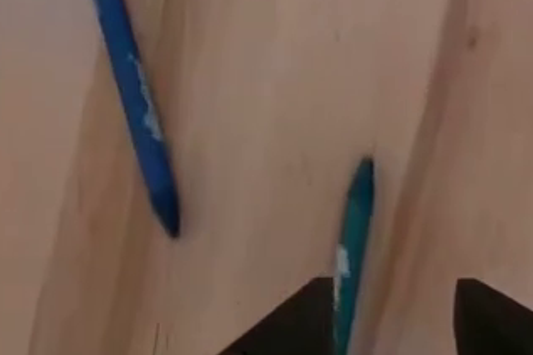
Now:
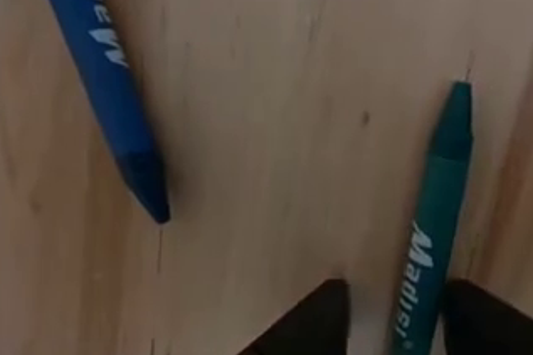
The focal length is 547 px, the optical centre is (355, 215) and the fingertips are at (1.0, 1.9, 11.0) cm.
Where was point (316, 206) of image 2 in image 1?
[277, 231]
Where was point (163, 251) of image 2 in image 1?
[173, 262]
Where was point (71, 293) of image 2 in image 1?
[108, 291]
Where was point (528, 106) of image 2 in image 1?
[412, 173]
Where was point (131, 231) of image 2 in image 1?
[153, 247]
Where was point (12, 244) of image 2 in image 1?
[74, 256]
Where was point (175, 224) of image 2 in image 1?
[182, 242]
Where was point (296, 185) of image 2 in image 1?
[264, 218]
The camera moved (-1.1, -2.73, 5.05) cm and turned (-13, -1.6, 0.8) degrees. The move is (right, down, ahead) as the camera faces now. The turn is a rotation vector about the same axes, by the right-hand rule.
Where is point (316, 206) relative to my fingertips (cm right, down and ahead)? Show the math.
Same point in image 1: (277, 231)
Lens distortion: small
Without the rotation = (277, 231) rotated by (13, 1.6, -0.8) degrees = (291, 107)
Disparity in y = 107 - 206 = -99 px
Pixels from centre = 107 - 215 = -108 px
Depth = (focal length * move down - pixels from centre * move ahead) / disparity = (547 * (-2.73) - (-108) * 5.05) / (-99) = (-1493.31 - (-545.4)) / (-99) = -947.91 / (-99) = 9.6 cm
Right of the camera = (x - centre x) * depth / focal length = (316 - 355) * 9.6 / 547 = -0.7 cm
Down from the camera = (y - centre y) * depth / focal length = (206 - 215) * 9.6 / 547 = -0.2 cm
From the fingertips = (right, down, depth) - fingertips = (-0.7, -0.2, 9.6) - (1.0, 1.9, 11.0) = (-1.7, -2.1, -1.4) cm
Between the fingers? no
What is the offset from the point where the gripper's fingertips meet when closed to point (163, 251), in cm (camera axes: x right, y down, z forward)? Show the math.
Same point in image 1: (173, 262)
Lens distortion: small
Without the rotation = (173, 262) rotated by (13, 1.6, -0.8) degrees = (189, 140)
Disparity in y = 140 - 251 = -111 px
Pixels from centre = 140 - 215 = -75 px
Depth = (focal length * move down - pixels from centre * move ahead) / disparity = (547 * (-2.73) - (-75) * 5.05) / (-111) = (-1493.31 - (-378.75)) / (-111) = -1114.56 / (-111) = 10.0 cm
Right of the camera = (x - centre x) * depth / focal length = (163 - 355) * 10.0 / 547 = -3.5 cm
Down from the camera = (y - centre y) * depth / focal length = (251 - 215) * 10.0 / 547 = 0.7 cm
From the fingertips = (right, down, depth) - fingertips = (-3.5, 0.7, 10.0) - (1.0, 1.9, 11.0) = (-4.5, -1.2, -1.0) cm
Between the fingers? maybe
